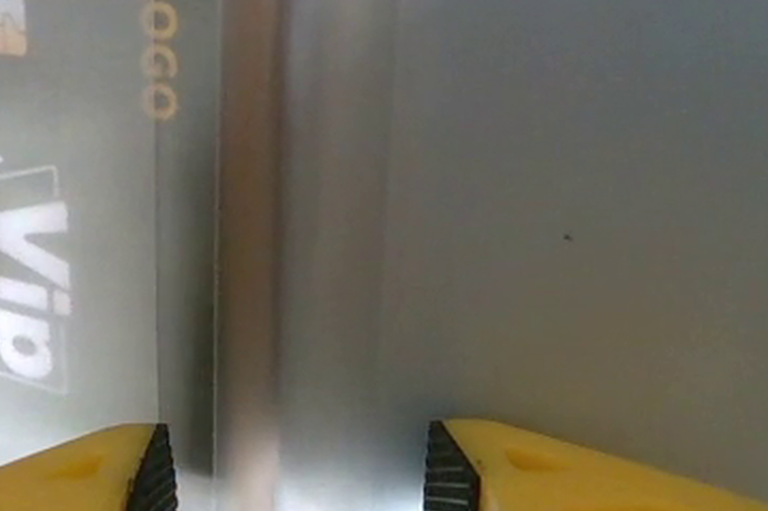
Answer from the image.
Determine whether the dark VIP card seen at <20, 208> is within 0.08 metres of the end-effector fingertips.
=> yes
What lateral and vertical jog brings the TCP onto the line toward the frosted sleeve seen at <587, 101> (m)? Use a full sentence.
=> In its own frame, the gripper should go toward the frosted sleeve seen at <587, 101> by 0.025 metres right and 0.043 metres up.
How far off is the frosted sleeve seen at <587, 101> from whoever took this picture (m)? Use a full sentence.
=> The image puts the frosted sleeve seen at <587, 101> at a depth of 0.075 metres.
